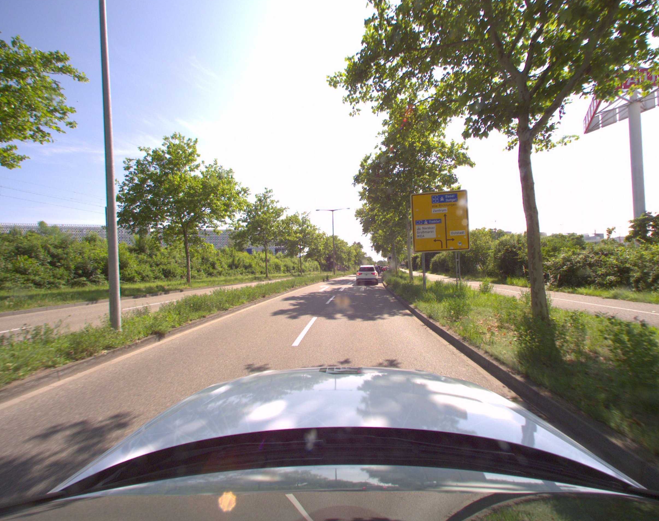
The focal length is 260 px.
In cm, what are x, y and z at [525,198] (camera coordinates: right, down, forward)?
(398, -123, 528)

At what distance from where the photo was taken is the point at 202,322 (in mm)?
7298

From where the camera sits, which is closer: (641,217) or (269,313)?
(269,313)

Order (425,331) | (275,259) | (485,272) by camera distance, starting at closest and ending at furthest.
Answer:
(425,331) → (485,272) → (275,259)

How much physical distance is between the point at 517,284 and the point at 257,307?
51.3 ft

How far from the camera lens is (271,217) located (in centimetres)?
3652

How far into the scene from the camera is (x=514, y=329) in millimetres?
3673

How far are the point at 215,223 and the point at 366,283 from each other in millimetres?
15977

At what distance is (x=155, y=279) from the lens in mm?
33375

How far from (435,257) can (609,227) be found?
25.5 m

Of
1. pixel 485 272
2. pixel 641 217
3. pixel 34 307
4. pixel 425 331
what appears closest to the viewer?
pixel 425 331

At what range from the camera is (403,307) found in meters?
9.74

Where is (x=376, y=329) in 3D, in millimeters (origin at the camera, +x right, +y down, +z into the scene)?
(1174, 1674, 6435)

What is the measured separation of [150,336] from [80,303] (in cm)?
999

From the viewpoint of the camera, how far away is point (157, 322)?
5.95m

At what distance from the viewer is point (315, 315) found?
8.44 metres

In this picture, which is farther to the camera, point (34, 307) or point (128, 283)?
point (128, 283)

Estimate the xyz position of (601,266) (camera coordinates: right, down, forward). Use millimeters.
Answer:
(12637, 302, 11898)

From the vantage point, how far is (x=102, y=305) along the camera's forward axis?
12418 millimetres

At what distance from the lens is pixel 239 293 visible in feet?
35.4

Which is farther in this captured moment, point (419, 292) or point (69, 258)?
point (69, 258)

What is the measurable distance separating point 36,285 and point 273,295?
23.8 metres

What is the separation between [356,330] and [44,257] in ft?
115
